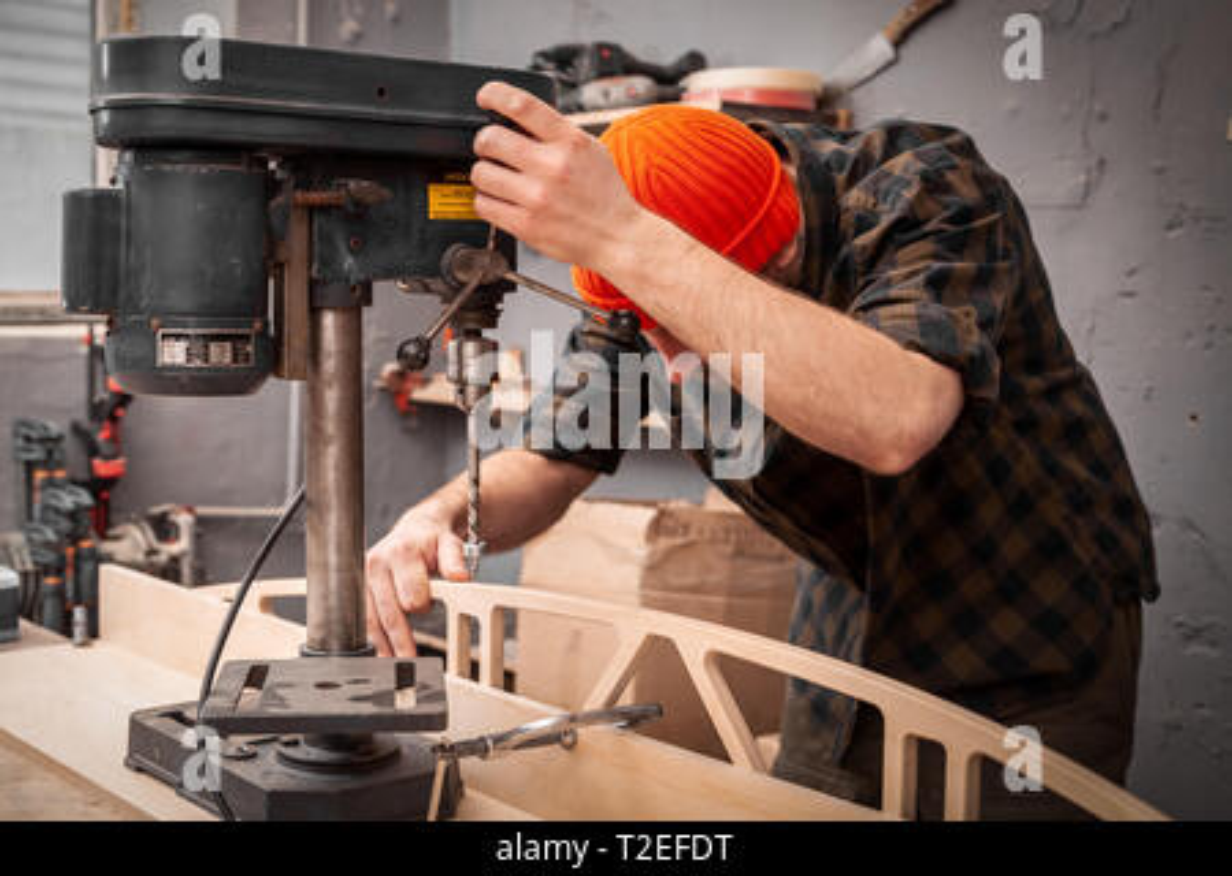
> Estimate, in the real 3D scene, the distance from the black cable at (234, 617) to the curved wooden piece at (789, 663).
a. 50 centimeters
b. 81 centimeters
a. 50 centimeters
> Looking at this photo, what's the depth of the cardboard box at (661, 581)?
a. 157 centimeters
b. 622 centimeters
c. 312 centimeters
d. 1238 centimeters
c. 312 centimeters
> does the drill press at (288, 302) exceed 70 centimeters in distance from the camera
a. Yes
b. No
a. Yes
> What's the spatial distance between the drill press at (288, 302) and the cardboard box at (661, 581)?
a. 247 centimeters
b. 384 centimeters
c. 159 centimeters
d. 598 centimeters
c. 159 centimeters
